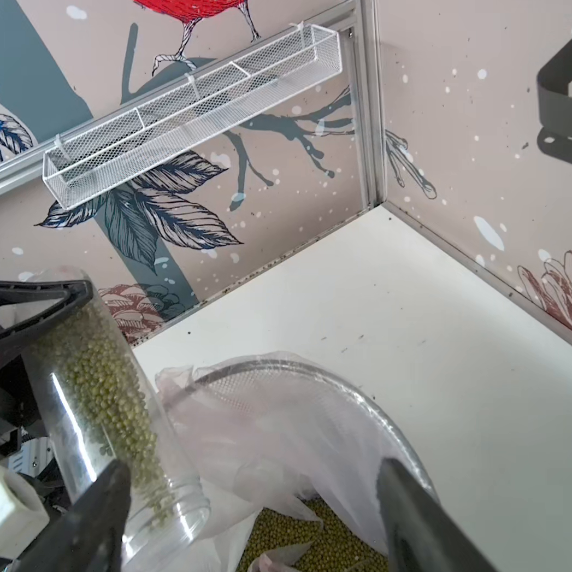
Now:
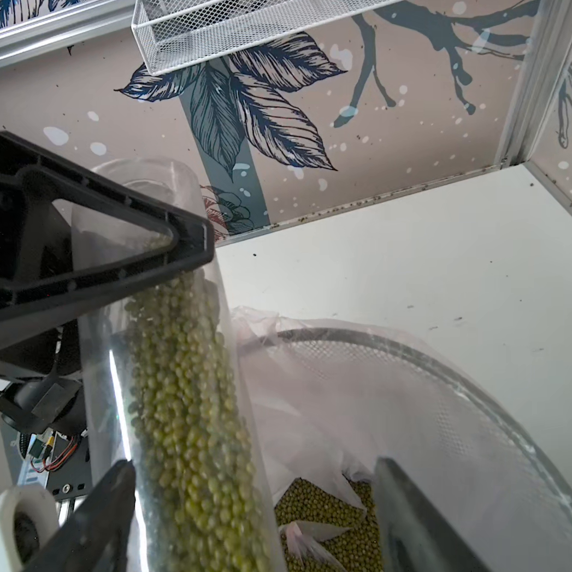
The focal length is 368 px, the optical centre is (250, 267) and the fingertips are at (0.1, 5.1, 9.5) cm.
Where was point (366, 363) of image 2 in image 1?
[264, 383]
